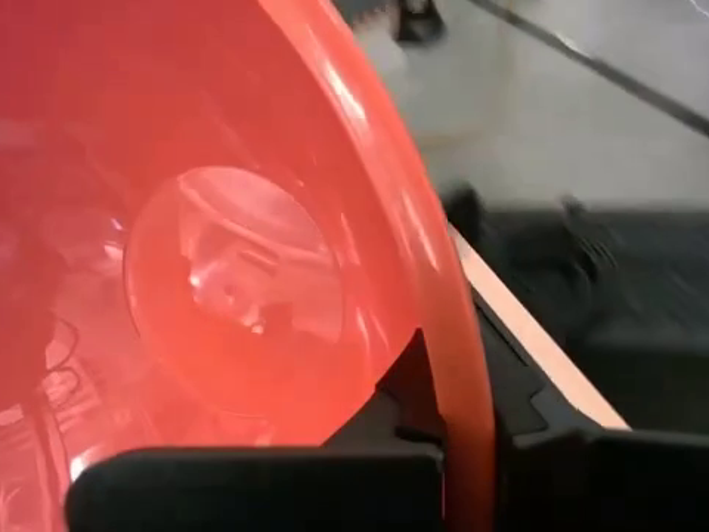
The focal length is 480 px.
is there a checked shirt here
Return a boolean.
false

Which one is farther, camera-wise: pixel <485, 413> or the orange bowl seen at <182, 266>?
orange bowl seen at <182, 266>

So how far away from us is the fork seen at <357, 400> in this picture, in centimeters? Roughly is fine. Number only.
can't see any fork

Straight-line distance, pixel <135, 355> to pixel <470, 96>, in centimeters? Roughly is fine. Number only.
179

